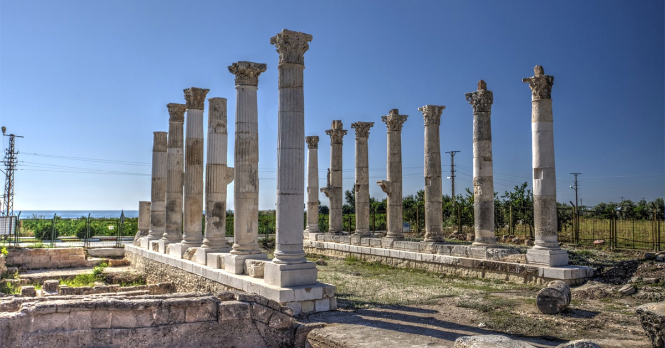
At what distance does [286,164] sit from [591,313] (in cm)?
759

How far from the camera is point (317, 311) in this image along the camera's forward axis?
10906mm

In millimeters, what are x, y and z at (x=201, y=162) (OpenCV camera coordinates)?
(-4842, -440, 18266)

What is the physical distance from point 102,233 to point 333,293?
125ft

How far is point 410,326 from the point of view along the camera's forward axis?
962 centimetres

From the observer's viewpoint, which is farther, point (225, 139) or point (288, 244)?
point (225, 139)

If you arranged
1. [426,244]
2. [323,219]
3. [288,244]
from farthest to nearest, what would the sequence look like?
[323,219]
[426,244]
[288,244]

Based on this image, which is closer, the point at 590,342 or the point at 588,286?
the point at 590,342

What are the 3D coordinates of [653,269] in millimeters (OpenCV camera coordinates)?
(9271, 2760, 14273)

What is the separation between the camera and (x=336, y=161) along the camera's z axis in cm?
2684

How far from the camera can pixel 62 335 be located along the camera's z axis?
7648mm

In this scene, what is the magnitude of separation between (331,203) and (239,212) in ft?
42.0

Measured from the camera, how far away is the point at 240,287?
1245 centimetres

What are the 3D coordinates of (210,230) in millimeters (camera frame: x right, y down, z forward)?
(-3981, 1851, 16109)

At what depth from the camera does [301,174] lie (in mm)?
11625

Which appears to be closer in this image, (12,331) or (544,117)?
(12,331)

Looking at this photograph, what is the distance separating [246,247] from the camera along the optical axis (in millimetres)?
14023

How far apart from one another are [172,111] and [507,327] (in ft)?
53.3

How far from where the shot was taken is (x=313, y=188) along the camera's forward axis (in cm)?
2692

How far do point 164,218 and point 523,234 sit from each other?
813 inches

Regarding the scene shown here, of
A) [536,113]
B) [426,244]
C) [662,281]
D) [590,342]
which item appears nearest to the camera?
[590,342]

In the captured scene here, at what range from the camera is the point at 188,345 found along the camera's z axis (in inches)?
334

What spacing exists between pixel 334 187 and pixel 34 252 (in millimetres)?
14789
